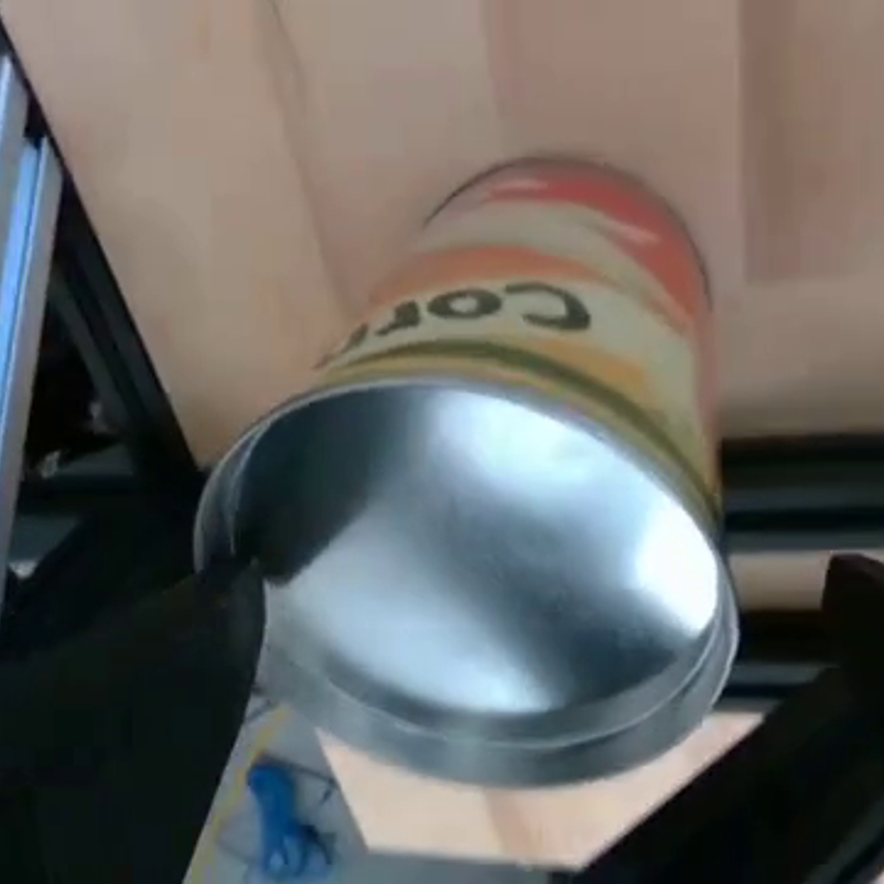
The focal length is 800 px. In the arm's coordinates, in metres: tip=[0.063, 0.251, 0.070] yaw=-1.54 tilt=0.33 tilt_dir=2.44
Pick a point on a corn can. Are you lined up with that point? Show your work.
Corn can: at (489, 541)
Where the gripper would land: (560, 572)
Error right in the picture: about -0.010 m
Error up in the picture: about 0.004 m
Picture right, in the arm's axes = (cos(yaw), sin(yaw)) = (cos(-1.54), sin(-1.54)) = (0.031, -1.000)
Picture up, in the arm's axes = (-sin(yaw), cos(yaw)) = (1.000, 0.031)
Move = error right * picture right + error up * picture up = -0.010 * (0.031, -1.000) + 0.004 * (1.000, 0.031) = (0.004, 0.010) m
New position = tip + move = (0.063, 0.251) + (0.004, 0.010) = (0.067, 0.261) m
Distance to move = sqrt(0.004^2 + 0.010^2) = 0.011 m
Lined up (within 0.02 m)? 0.011 < 0.02, so yes
